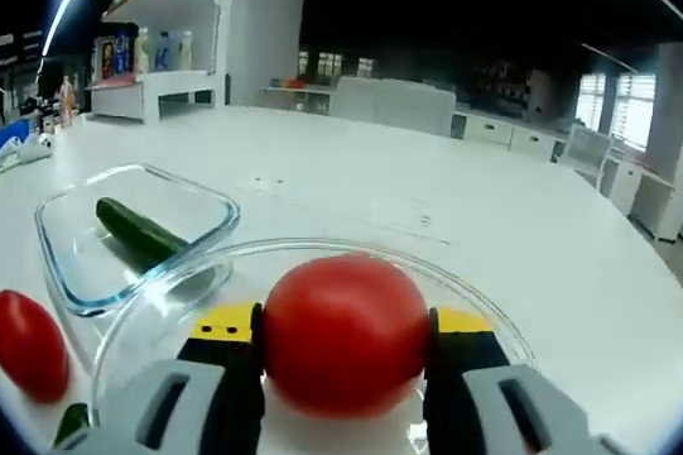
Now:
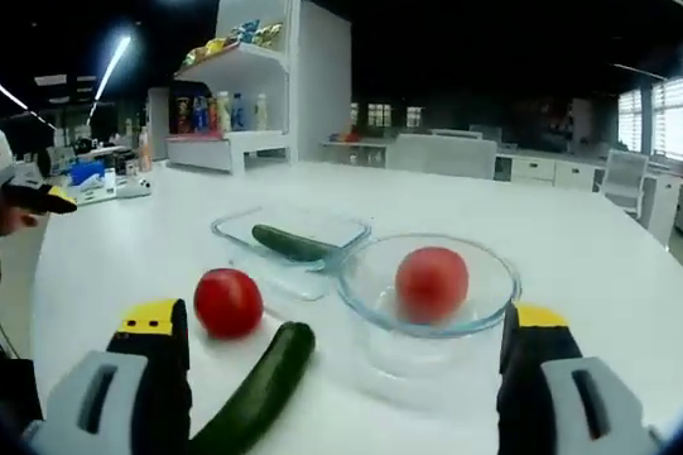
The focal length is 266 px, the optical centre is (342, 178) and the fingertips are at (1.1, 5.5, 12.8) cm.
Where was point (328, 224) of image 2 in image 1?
[191, 201]
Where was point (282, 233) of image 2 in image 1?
[127, 214]
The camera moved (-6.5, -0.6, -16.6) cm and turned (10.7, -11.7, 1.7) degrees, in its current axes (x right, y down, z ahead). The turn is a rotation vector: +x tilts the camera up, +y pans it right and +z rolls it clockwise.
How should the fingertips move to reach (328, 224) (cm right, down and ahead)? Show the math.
Match in image 1: (191, 201)
Lens distortion: too large to triangulate
Estimated depth ≈ 38.3 cm
Right of the camera = (x - centre x) * depth / focal length = (328 - 342) * 38.3 / 266 = -2.0 cm
Down from the camera = (y - centre y) * depth / focal length = (224 - 178) * 38.3 / 266 = 6.6 cm
Offset = (right, down, depth) - fingertips = (-2.0, 6.6, 38.3) - (1.1, 5.5, 12.8) = (-3.1, 1.1, 25.5) cm
Would closing now pinch that exact spot? no
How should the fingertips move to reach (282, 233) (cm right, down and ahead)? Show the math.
Match in image 1: (127, 214)
Lens distortion: too large to triangulate
Estimated depth ≈ 37.1 cm
Right of the camera ≈ -8.7 cm
Down from the camera ≈ 7.9 cm
Offset = (right, down, depth) - fingertips = (-8.7, 7.9, 37.1) - (1.1, 5.5, 12.8) = (-9.8, 2.4, 24.3) cm
Would closing now pinch that exact spot? no
